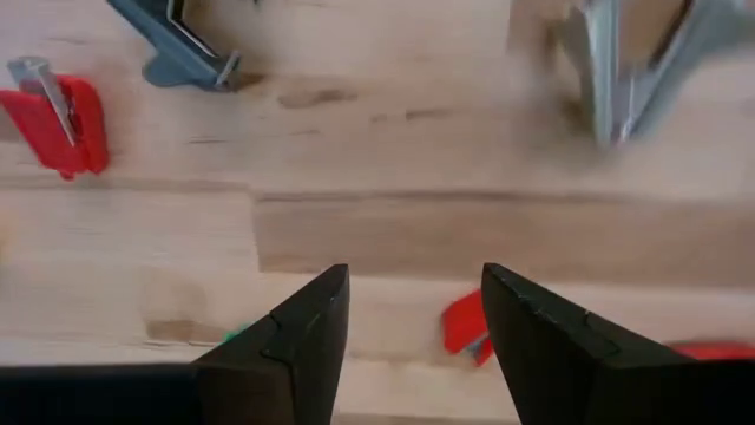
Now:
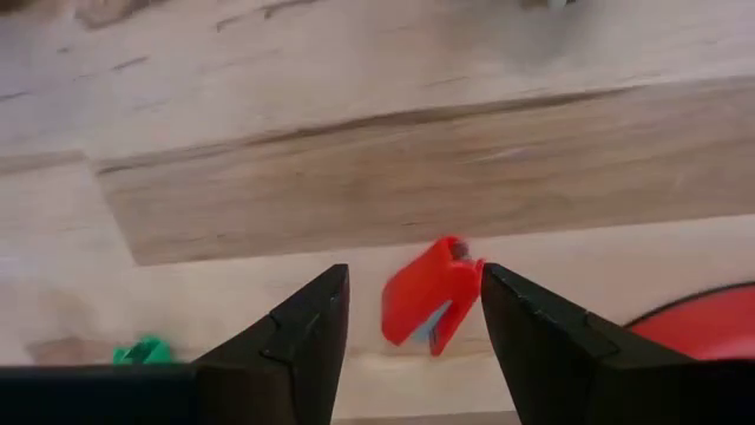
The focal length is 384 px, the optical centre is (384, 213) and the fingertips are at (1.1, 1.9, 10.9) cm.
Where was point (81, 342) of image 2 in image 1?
[193, 325]
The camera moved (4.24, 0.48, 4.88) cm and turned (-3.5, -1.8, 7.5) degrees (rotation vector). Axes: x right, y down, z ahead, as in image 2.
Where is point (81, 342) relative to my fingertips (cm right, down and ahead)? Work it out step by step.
In image 1: (193, 325)
Lens distortion: small
With the camera's turn undone = (193, 325) rotated by (3.5, 1.8, -7.5) degrees = (225, 321)
Disparity in x = 225 − 81 = 144 px
Pixels from centre = 225 − 384 = -159 px
Depth = (focal length × move right − pixels from centre × move ahead) / disparity = (384 × 4.24 − (-159) × 4.88) / 144 = (1628.16 − (-775.92)) / 144 = 2404.08 / 144 = 16.7 cm
Right of the camera ≈ -13.4 cm
Down from the camera ≈ 5.7 cm
From the fingertips = (right, down, depth) − fingertips = (-13.4, 5.7, 16.7) − (1.1, 1.9, 10.9) = (-14.5, 3.8, 5.8) cm
If I closed now, would that point be between the fingertips? no
